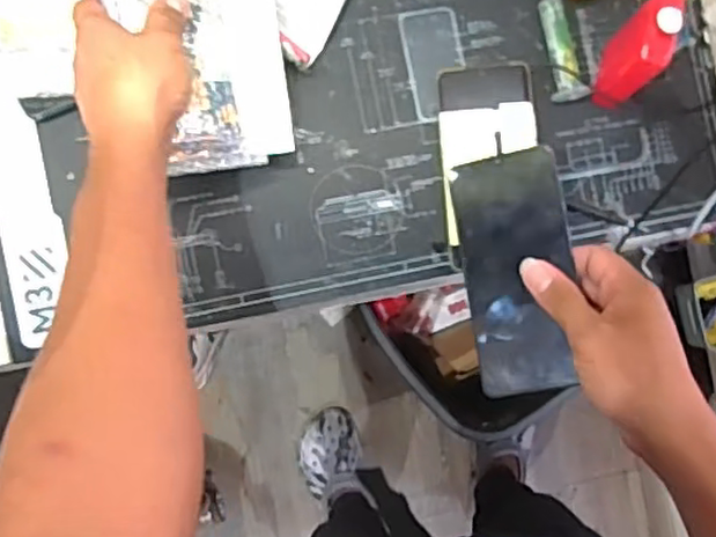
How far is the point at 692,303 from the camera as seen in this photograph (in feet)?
3.318

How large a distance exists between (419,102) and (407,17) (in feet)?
0.225

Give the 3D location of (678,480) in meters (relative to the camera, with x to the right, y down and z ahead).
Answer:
(0.179, 0.119, 0.396)

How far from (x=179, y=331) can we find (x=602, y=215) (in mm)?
346

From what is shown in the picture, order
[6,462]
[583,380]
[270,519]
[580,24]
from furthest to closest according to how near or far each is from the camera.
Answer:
[270,519], [580,24], [583,380], [6,462]

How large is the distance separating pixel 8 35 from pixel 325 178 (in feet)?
0.817

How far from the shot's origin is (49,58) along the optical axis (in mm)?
577

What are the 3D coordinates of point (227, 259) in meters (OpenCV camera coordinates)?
(-0.100, -0.006, 0.586)

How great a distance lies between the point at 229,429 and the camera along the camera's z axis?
133.4 centimetres

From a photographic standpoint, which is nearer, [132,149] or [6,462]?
[6,462]

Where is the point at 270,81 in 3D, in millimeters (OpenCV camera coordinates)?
(-63, -136, 558)

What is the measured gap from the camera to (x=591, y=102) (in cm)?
60.4

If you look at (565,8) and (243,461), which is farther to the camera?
(243,461)

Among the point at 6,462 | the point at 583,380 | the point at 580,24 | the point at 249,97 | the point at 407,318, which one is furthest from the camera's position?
the point at 407,318

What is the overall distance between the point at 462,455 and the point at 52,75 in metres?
0.979

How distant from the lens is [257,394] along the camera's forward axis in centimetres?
134.5

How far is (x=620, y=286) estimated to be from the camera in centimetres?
44.4

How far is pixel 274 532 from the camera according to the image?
131.2 centimetres

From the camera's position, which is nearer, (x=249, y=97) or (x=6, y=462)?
(x=6, y=462)

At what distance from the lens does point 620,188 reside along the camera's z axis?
597 millimetres

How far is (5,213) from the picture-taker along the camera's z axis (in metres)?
0.582

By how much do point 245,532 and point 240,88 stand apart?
3.185 feet

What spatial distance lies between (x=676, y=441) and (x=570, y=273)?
4.87 inches
